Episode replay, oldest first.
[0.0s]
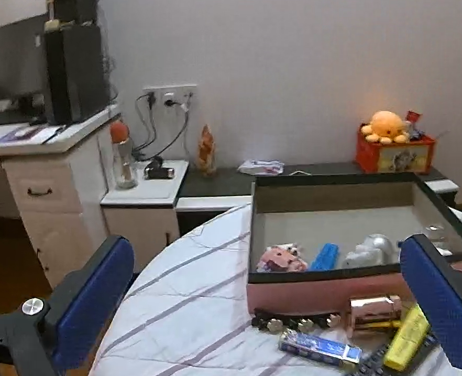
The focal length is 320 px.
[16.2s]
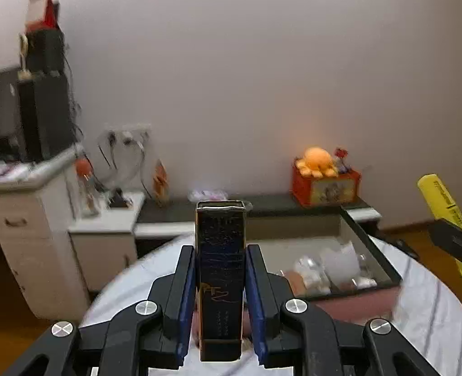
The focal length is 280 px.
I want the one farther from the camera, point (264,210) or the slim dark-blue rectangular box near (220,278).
Point (264,210)
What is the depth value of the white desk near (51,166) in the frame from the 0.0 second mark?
950 mm
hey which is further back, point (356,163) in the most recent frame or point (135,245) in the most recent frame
Point (356,163) in the most recent frame
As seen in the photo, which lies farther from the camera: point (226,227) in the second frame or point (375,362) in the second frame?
Point (226,227) in the second frame
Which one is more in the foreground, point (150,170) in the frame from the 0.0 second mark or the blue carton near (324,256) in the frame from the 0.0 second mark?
The blue carton near (324,256) in the frame from the 0.0 second mark
